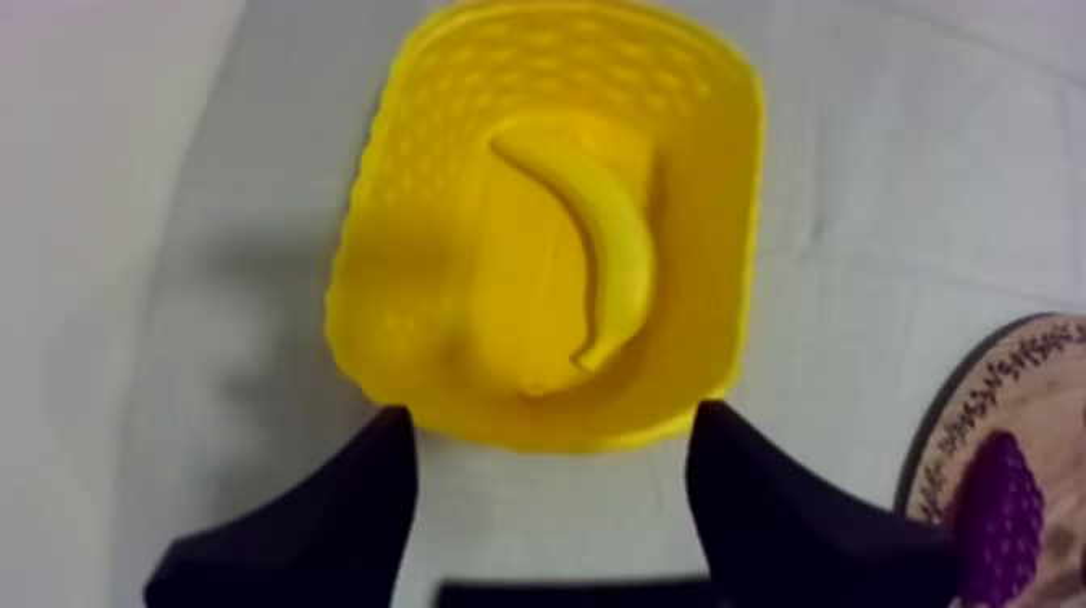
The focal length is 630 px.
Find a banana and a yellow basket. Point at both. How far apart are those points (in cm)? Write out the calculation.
Banana: at (606, 259), depth ≈ 39.4 cm
Yellow basket: at (364, 243), depth ≈ 30.9 cm
Gap in the image plane ≈ 13.1 cm
Depth gap = 39.4 - 30.9 = 8.5 cm
Straight-line distance = √(gap in the image plane² + depth gap²) = √(13.1² + 8.5²) = 15.6 cm
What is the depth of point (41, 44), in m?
0.477
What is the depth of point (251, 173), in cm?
42.8
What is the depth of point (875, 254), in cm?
38.7
